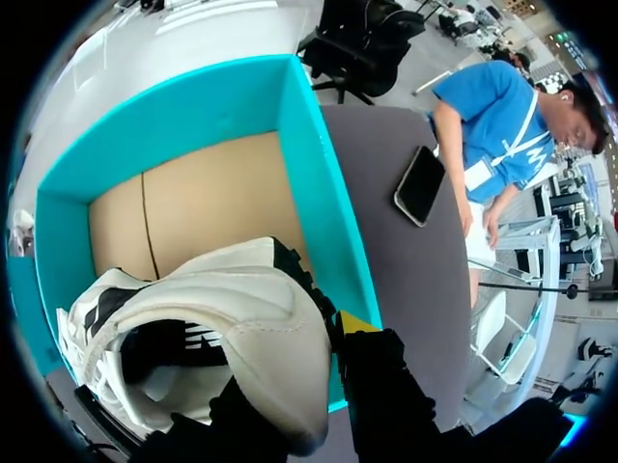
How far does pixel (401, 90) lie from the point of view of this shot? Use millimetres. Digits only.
1312

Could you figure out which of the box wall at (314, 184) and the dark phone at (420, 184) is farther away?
dark phone

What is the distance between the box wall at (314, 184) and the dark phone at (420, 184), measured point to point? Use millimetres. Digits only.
228

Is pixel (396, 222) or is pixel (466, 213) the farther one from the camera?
pixel (466, 213)

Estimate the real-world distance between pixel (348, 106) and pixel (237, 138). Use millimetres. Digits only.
194

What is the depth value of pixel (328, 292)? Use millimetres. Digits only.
218

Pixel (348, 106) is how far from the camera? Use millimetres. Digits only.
297

